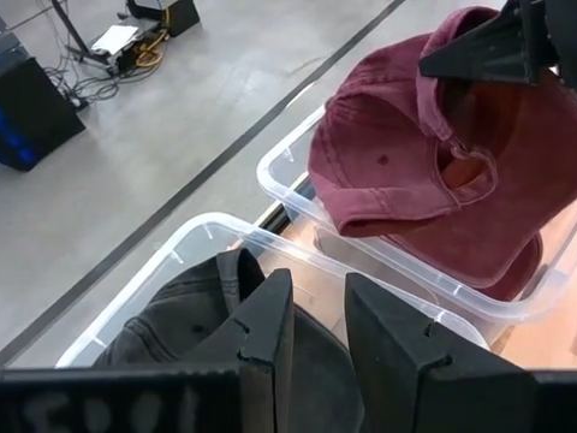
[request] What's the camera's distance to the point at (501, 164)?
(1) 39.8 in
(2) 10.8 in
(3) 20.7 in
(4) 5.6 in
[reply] 2
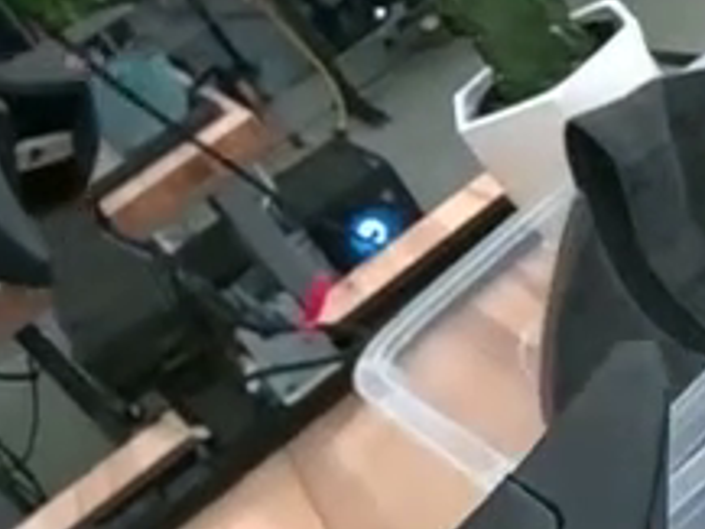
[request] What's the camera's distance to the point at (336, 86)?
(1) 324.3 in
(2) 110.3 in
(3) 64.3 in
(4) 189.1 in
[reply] 4
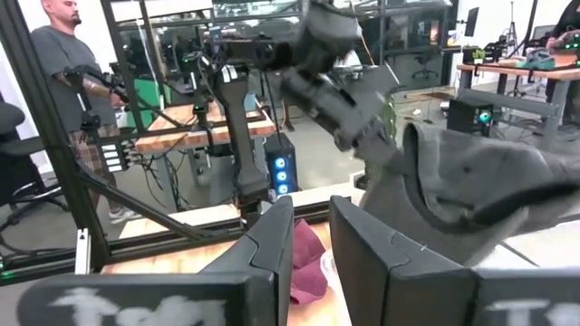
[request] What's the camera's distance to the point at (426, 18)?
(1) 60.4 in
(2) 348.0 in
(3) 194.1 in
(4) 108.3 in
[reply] 3
